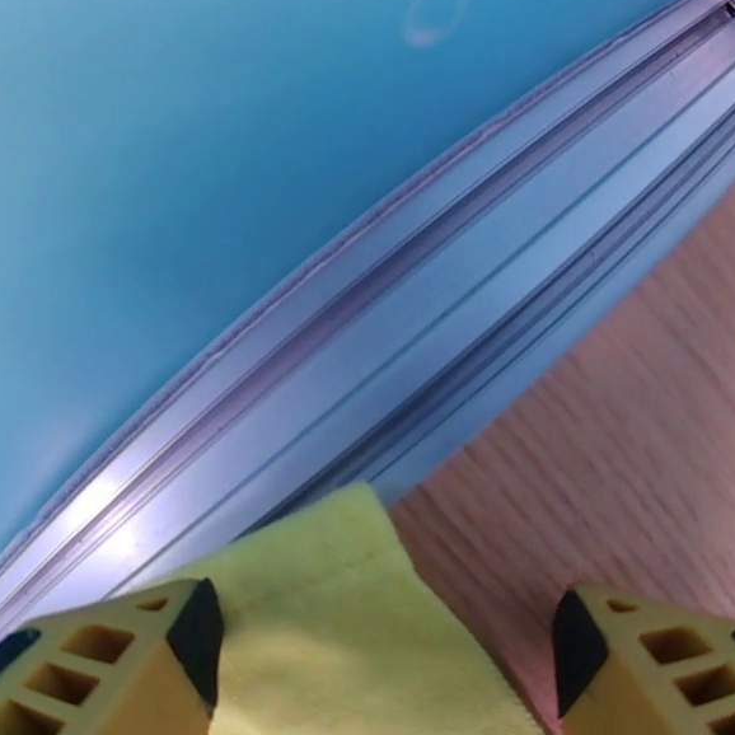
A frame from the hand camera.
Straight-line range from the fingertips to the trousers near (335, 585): 0.7 in.
